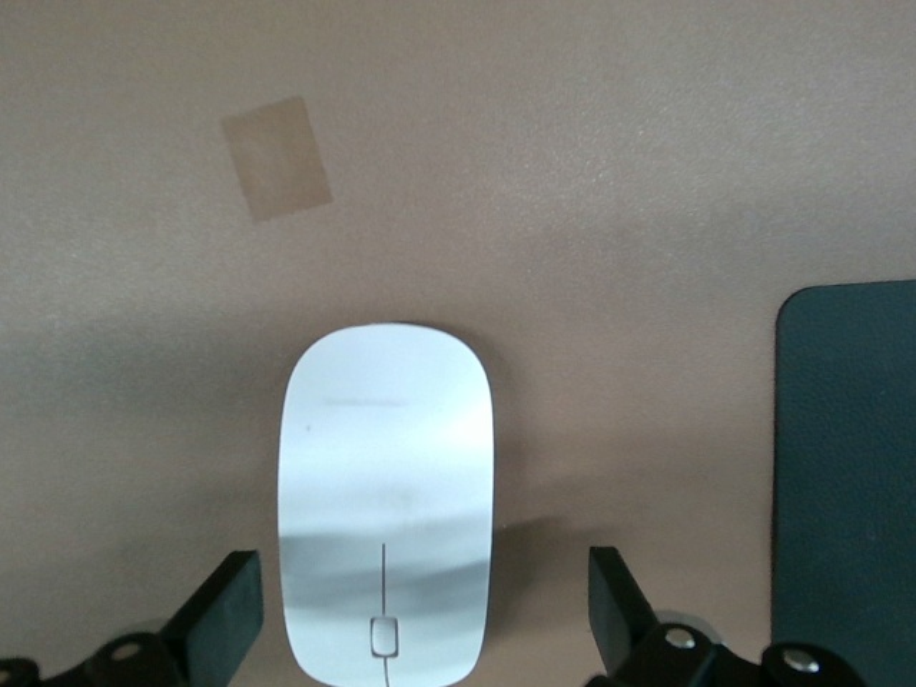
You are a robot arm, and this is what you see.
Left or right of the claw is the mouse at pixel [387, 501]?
left

